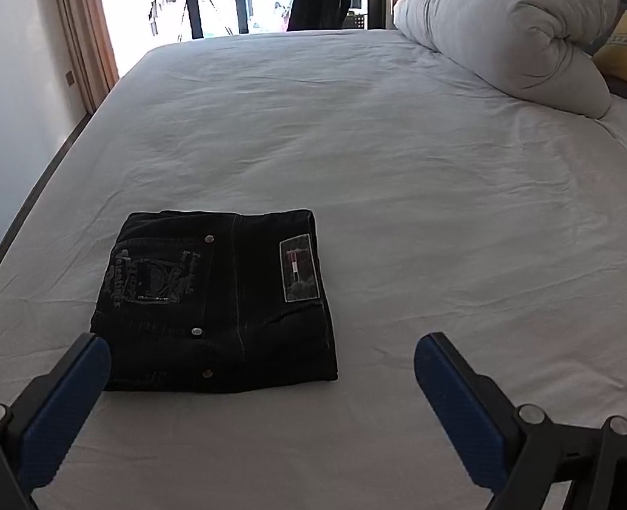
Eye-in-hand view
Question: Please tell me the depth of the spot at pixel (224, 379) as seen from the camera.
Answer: That's 31.6 cm.

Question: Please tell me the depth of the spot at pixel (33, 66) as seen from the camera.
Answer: That's 132.4 cm.

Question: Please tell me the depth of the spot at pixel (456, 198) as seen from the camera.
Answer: That's 59.8 cm.

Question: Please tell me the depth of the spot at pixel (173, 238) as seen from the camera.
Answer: That's 42.2 cm.

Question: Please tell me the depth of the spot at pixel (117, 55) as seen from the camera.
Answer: That's 211.3 cm.

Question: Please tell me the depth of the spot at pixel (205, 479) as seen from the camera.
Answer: That's 27.8 cm.

